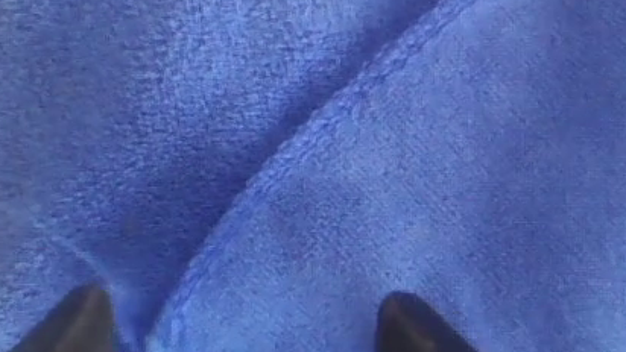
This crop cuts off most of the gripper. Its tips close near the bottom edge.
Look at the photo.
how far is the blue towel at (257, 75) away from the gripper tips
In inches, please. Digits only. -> 2.1
